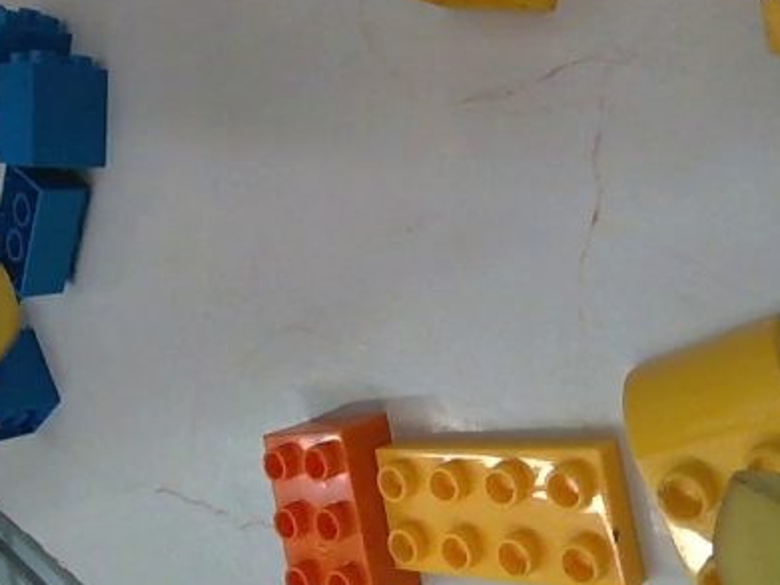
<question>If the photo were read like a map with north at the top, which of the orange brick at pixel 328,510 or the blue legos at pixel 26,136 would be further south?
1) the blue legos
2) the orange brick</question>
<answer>2</answer>
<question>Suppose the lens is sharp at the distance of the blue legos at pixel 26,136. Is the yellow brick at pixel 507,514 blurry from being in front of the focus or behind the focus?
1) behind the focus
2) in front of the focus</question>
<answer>2</answer>
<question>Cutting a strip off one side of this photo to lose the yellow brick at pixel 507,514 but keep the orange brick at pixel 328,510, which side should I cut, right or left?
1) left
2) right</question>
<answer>2</answer>
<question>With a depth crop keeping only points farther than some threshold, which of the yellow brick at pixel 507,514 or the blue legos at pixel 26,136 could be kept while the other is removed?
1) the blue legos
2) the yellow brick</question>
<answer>1</answer>
